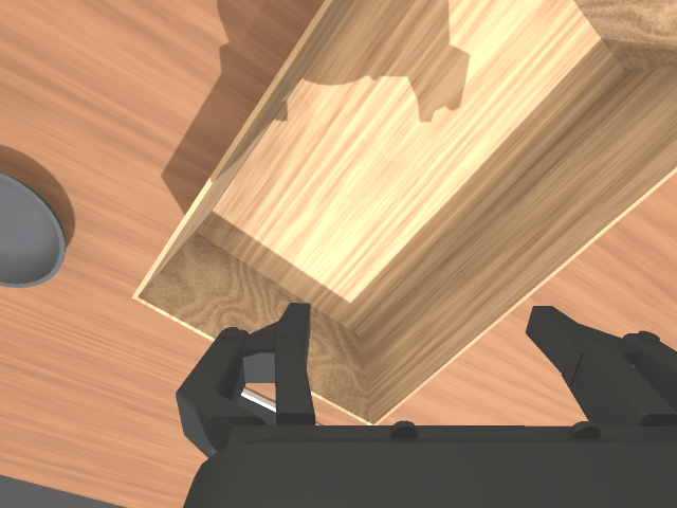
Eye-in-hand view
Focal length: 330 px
- the bowl at pixel <28, 236> range from camera: 227mm
- which nearer point <385, 271> vs point <645, 158>: point <645, 158>
- point <500, 331> ↔ point <440, 387> distance: 76mm
- point <81, 62> depth from viewpoint: 190mm
- the bin at pixel <424, 180> distance from viewpoint: 223mm
- point-to-point distance the bin at pixel <424, 180>–the bowl at pixel <28, 236>: 270mm
- point <243, 11>/point <500, 331> farther from lens: point <500, 331>
